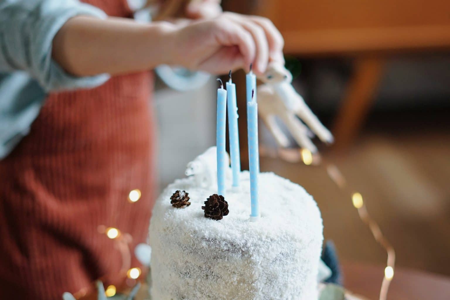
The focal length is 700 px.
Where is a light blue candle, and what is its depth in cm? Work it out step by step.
Location: (253, 154)
Endpoints: (252, 89), (255, 220)
Size in the image = sqrt((255 - 252)^2 + (220 - 89)^2) = 131 px
Physical size ≈ 9.8 cm
Depth = focal length * physical size / size in the image = 700 * 9.8 / 131 = 52.4 cm
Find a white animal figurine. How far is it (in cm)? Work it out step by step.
Location: (288, 109)
Endpoints: (263, 74), (316, 151)
Size in the image = sqrt((316 - 263)^2 + (151 - 74)^2) = 93 px
Physical size ≈ 8.3 cm
Depth = focal length * physical size / size in the image = 700 * 8.3 / 93 = 62.5 cm
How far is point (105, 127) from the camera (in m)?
0.795
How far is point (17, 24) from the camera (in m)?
0.601
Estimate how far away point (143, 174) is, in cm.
86.2
